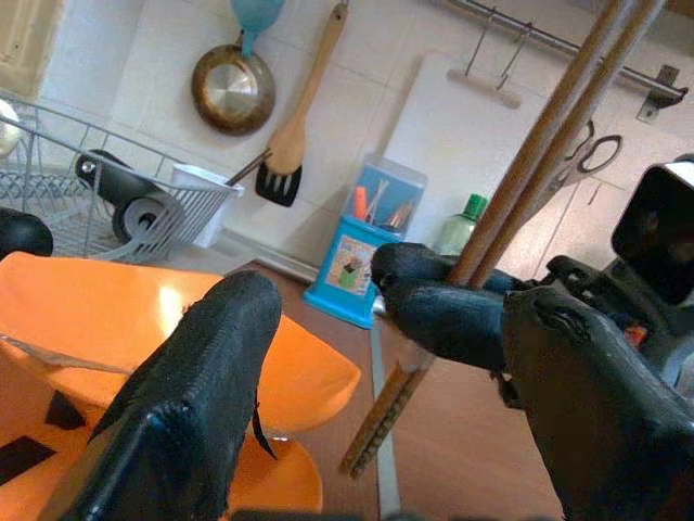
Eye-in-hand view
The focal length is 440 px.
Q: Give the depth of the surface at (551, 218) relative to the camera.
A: 78.3 cm
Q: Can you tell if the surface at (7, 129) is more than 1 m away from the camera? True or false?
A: False
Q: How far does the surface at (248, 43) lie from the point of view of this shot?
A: 71.8 cm
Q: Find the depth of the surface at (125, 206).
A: 47.9 cm
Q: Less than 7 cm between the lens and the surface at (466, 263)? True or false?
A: False
